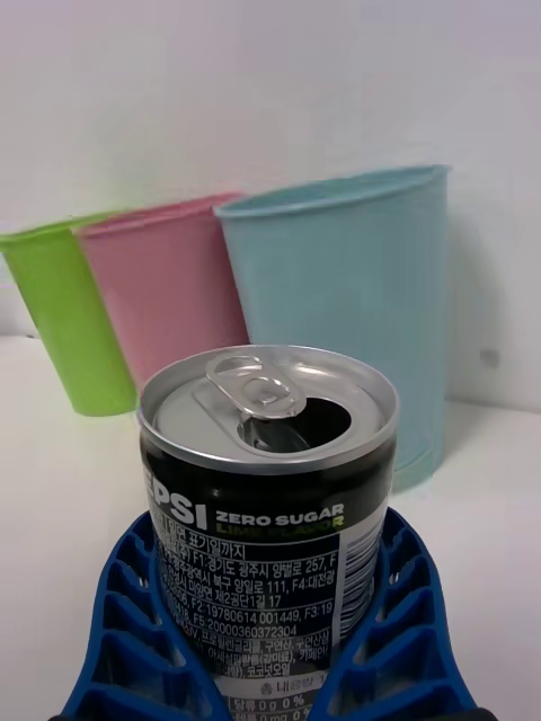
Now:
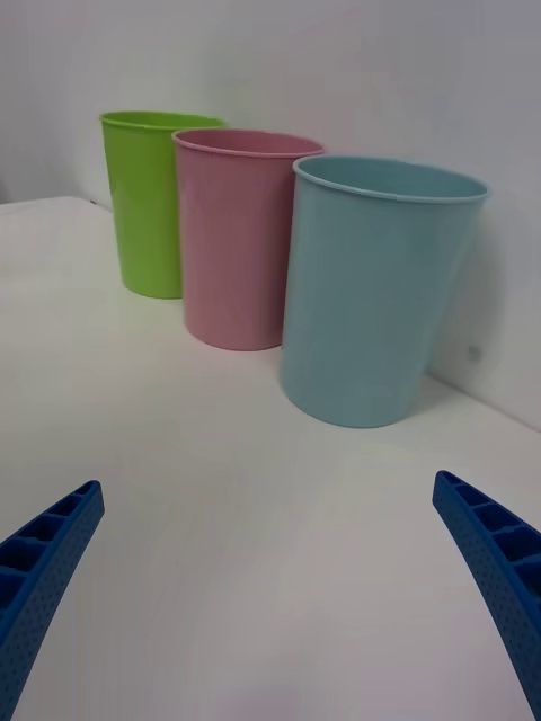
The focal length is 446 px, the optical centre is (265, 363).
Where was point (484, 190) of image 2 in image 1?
[438, 170]
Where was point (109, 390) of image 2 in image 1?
[76, 550]
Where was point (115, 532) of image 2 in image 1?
out of view
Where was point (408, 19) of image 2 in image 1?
[285, 39]
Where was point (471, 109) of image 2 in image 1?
[385, 100]
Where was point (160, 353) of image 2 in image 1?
[131, 479]
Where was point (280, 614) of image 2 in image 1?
out of view
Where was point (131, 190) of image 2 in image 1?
[49, 308]
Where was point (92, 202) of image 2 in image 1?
[29, 336]
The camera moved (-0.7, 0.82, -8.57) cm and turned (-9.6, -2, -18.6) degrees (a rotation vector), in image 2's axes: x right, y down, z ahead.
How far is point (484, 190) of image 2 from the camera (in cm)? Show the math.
Same point in image 1: (438, 170)
Lens distortion: small
Corrected for the turn = (438, 170) rotated by (9.6, 2, 18.6) degrees = (542, 148)
Parallax in x = 542 - 484 = 58 px
Pixels from centre = 542 - 265 = 277 px
Depth = (focal length * move right - pixels from centre * move ahead) / parallax = (446 * (-0.7) - 277 * (-8.57)) / 58 = (-312.2 - (-2373.89)) / 58 = 2061.69 / 58 = 35.5 cm
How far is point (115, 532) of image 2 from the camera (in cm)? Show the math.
Same point in image 1: out of view, so can't triangulate
Depth by eye: about 32.0 cm
